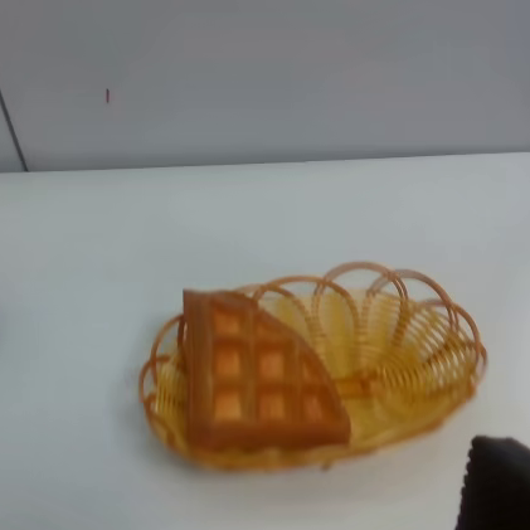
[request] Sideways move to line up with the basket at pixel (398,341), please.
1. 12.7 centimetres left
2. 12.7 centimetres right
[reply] 2
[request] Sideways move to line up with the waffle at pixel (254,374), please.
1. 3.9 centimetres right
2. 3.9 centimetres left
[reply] 1
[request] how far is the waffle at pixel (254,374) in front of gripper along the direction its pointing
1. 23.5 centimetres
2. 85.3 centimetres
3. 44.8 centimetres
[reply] 1
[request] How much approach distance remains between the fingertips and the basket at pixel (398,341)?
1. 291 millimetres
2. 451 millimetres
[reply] 1
